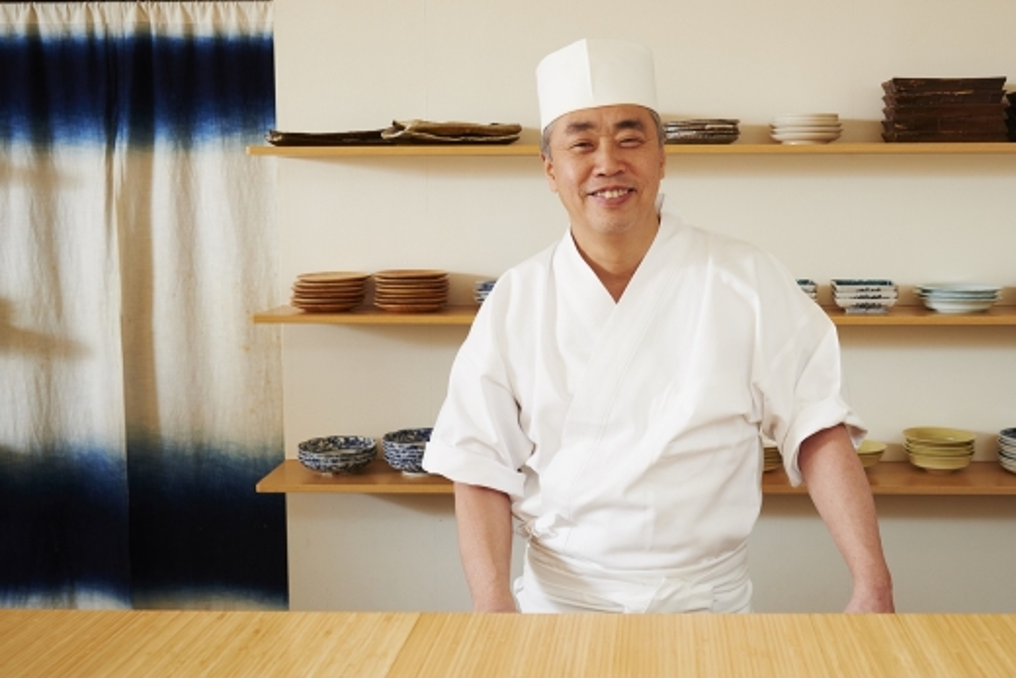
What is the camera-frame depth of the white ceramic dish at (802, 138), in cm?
309.8
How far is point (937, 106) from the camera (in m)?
3.09
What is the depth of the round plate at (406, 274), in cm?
320.0
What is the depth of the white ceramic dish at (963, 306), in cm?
310.2
